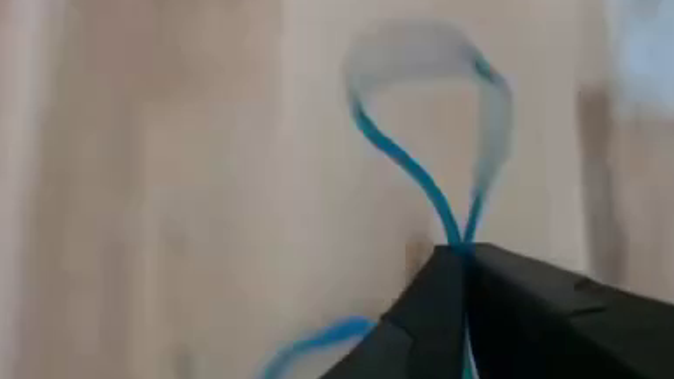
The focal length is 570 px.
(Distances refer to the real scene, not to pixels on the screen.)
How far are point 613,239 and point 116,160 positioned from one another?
5.72 inches

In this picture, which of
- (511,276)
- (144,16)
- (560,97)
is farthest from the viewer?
(144,16)

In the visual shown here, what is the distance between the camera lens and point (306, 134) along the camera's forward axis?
0.168 m

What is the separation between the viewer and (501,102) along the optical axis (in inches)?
6.35

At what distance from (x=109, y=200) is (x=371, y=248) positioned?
77 mm

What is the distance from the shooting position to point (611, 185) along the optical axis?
15.4cm

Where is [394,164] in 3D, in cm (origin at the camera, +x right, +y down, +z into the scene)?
(1.7, -0.7, 16.4)

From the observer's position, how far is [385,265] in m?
0.161

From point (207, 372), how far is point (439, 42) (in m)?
0.115

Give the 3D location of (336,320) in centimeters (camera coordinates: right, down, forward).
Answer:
(0.0, 3.6, 16.1)

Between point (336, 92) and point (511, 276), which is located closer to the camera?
point (511, 276)

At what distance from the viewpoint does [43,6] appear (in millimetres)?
184

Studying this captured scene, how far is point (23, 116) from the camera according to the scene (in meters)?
0.180

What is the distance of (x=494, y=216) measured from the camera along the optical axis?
6.22 inches

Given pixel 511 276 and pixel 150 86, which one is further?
pixel 150 86

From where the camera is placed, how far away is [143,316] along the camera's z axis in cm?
16.9

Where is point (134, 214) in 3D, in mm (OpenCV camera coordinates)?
(-58, 7, 172)

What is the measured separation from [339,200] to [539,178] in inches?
2.28

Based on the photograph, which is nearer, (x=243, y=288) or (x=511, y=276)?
(x=511, y=276)

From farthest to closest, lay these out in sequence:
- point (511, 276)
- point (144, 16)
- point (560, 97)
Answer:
point (144, 16), point (560, 97), point (511, 276)

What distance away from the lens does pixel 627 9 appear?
0.521 ft

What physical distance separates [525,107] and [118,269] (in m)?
0.126

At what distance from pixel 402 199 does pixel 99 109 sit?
0.094 metres
